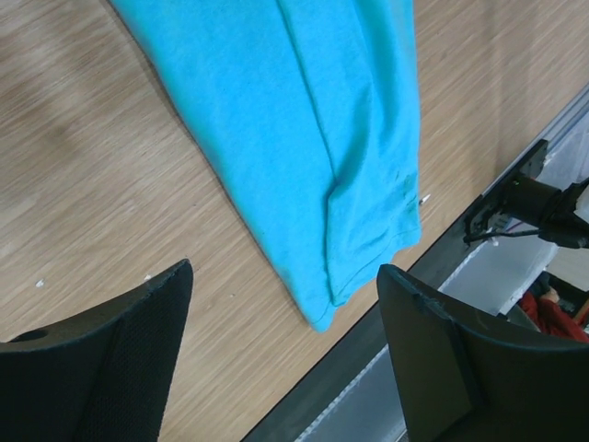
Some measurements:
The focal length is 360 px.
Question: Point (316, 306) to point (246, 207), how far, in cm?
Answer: I'd say 15.1 cm.

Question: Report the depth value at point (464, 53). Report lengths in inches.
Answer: Looks like 13.5 in.

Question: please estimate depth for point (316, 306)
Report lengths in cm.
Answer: Somewhere near 36.0 cm.

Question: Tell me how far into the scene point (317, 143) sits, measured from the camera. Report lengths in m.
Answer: Somewhere near 0.275 m.

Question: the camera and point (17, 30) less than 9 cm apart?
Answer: no

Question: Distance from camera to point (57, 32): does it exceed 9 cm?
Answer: yes

